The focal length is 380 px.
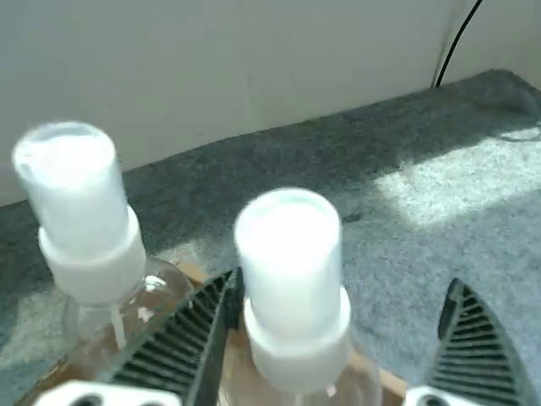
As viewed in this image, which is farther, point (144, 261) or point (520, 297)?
point (520, 297)

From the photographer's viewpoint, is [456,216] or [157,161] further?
[157,161]

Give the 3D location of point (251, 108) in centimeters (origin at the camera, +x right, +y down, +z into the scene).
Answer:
(-2.4, -8.0, 32.2)

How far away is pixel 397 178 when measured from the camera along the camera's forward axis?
0.29 metres

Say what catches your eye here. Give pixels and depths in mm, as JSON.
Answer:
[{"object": "capped bottle", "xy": [292, 271], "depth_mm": 62}]

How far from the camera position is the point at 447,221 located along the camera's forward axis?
0.834 ft

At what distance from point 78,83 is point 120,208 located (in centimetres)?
22.1

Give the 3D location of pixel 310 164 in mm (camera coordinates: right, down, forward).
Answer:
(25, -32, 306)

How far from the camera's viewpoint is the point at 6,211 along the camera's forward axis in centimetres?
29.0

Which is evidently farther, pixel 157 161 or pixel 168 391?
pixel 157 161

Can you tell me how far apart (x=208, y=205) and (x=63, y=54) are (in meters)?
0.14

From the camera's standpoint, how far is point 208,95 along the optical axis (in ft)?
0.99

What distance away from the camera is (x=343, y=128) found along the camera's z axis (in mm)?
338

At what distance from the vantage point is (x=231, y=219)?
26.8cm

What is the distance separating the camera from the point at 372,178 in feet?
0.95

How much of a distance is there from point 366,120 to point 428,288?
176 mm

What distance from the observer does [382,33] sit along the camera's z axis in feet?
1.04

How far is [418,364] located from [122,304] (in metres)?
0.15
